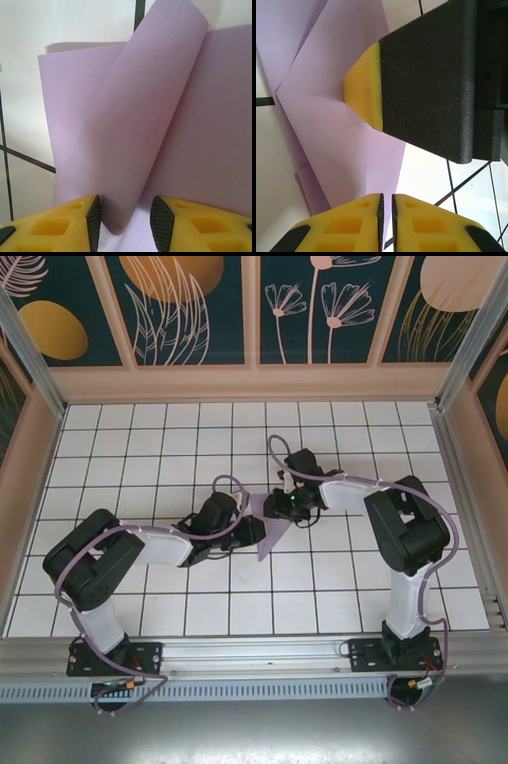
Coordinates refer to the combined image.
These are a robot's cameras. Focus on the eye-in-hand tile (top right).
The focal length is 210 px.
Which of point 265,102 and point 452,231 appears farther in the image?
point 265,102

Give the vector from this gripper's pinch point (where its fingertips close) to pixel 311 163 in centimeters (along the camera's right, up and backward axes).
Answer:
(-4.0, 1.6, -1.4)

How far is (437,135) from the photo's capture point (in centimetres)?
7.3

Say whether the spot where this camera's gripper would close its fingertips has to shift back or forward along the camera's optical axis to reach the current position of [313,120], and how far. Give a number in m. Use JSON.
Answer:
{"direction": "forward", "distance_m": 0.017}

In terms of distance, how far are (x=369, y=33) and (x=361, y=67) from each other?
0.223ft

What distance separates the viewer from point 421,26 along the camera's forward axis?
6.8 centimetres

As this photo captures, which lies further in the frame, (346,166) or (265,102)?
(346,166)

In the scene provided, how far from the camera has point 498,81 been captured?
0.226 feet

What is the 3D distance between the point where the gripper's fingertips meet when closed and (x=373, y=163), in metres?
0.044

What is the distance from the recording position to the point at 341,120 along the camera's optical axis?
0.122 m

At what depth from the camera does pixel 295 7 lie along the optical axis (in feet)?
0.359

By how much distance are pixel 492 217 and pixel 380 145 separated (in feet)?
0.686

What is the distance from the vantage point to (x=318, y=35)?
0.117 metres

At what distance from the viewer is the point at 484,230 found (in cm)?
6.2

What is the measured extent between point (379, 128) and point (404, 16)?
0.423 feet

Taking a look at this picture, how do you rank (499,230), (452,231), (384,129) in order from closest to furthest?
1. (452,231)
2. (384,129)
3. (499,230)

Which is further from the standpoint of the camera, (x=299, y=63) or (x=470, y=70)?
(x=299, y=63)

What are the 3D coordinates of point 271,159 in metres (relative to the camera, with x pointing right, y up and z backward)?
(-0.051, -0.015, -0.095)

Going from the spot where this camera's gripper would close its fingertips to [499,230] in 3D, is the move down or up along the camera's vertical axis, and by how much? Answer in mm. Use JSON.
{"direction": "down", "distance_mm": 104}

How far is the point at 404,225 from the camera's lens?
64mm

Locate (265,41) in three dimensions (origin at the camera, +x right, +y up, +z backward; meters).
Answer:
(-0.055, 0.040, -0.098)

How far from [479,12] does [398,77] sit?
0.113 ft

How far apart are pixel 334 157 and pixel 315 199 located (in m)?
0.024

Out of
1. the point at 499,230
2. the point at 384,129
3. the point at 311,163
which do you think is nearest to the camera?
the point at 384,129

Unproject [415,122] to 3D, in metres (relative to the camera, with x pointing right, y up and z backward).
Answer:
(0.012, 0.001, -0.077)

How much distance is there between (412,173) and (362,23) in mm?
114

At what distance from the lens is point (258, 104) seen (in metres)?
0.094
